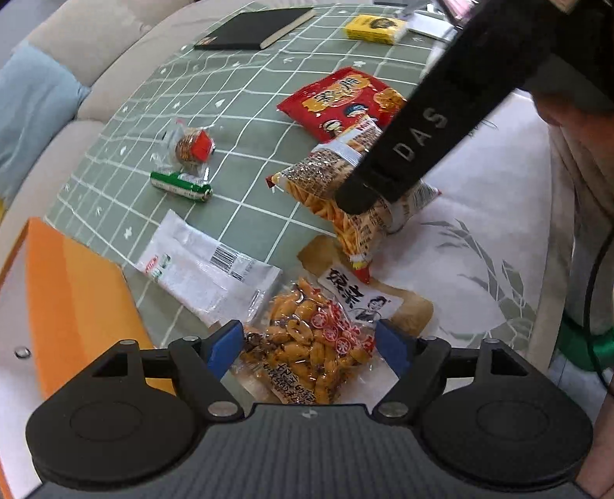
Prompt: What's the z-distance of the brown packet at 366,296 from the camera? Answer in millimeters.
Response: 175 mm or so.

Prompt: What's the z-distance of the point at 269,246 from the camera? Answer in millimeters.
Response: 217 mm or so.

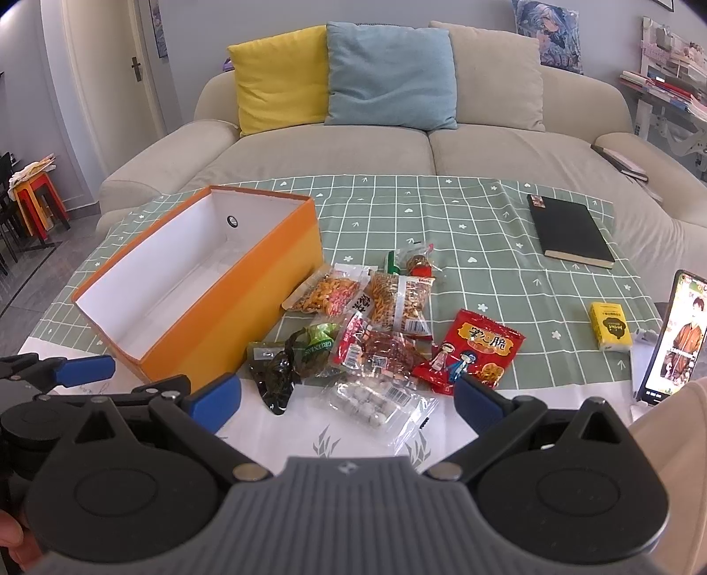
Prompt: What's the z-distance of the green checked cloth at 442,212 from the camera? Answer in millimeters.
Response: 594 mm or so.

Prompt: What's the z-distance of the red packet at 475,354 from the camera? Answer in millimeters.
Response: 332 mm or so.

